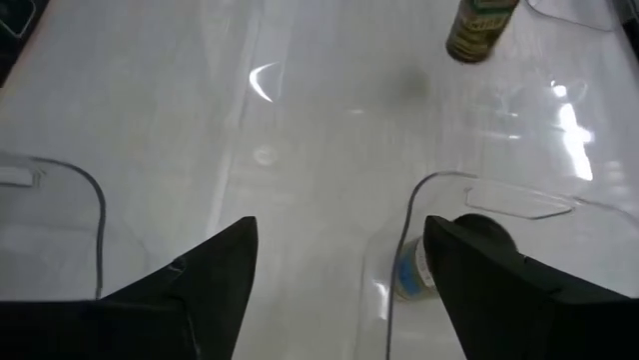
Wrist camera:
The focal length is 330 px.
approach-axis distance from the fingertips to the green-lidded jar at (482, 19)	224 mm
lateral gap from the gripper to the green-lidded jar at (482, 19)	137 mm to the right
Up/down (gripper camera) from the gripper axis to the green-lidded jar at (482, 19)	Up
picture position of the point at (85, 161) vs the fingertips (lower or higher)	Higher
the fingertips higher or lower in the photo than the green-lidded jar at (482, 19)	Lower
